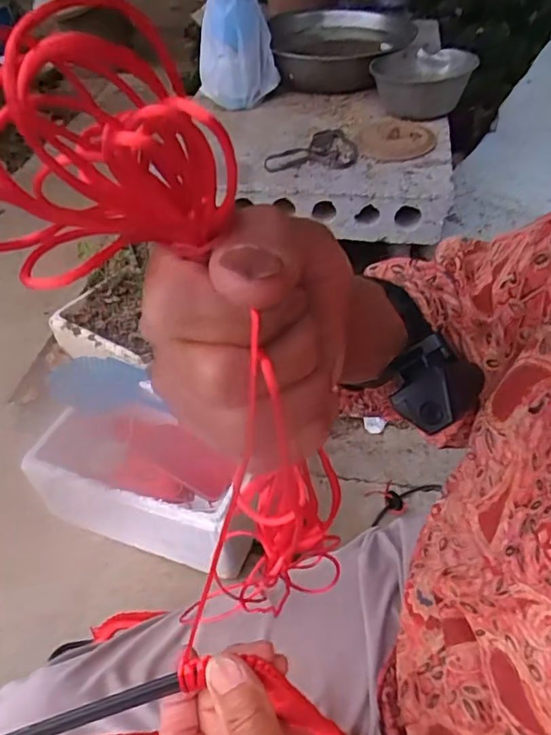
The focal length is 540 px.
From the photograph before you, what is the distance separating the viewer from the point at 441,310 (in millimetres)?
336

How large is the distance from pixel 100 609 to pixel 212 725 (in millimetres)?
602

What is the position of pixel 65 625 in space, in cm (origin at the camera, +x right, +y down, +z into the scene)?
(-30.4, 37.4, 78.5)

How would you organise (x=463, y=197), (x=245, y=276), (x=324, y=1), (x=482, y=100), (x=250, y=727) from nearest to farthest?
(x=245, y=276)
(x=250, y=727)
(x=463, y=197)
(x=324, y=1)
(x=482, y=100)

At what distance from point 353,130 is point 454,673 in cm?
85.0

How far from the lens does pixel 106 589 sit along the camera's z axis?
822 mm

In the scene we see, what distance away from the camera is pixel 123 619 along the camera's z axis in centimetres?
68.6

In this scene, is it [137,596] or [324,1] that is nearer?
[137,596]

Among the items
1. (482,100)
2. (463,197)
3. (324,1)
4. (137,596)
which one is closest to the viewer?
(137,596)

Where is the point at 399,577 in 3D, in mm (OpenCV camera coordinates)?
(98, 166, 431)

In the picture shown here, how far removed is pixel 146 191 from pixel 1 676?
83.5 centimetres

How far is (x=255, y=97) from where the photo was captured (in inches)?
40.35

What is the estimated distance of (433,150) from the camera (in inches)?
33.85

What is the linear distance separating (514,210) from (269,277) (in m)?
0.957

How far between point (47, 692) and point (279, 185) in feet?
2.266

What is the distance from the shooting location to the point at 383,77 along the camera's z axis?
90.3 centimetres

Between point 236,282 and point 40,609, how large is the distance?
2.788 feet

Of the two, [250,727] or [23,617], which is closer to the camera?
[250,727]

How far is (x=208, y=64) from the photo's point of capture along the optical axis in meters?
0.986

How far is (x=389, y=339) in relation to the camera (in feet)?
0.950

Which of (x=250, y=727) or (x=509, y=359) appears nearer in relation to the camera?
(x=250, y=727)

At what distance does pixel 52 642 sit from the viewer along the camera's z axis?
77.5cm

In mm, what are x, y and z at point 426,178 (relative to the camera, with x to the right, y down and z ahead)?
(223, -280, 803)
